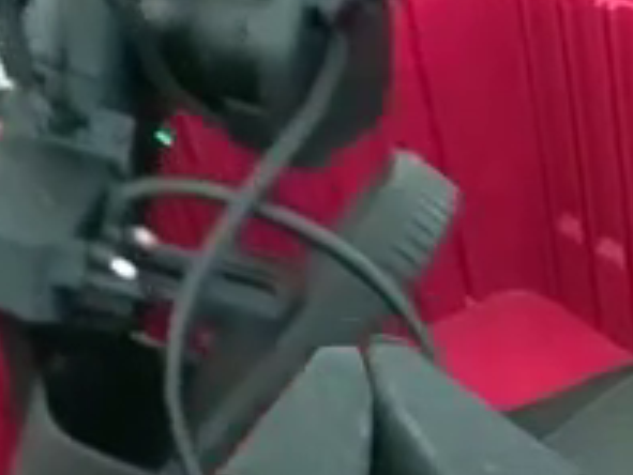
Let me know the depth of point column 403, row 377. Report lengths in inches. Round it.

Point column 403, row 377 sits about 4 in away.

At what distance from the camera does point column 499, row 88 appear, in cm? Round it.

Maybe 53 cm.

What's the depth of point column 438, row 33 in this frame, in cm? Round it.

Looks like 52 cm.

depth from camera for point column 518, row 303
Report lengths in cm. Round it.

It's roughly 59 cm from the lens.

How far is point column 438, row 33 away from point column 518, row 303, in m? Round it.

About 0.16 m apart.

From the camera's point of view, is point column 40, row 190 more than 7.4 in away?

yep

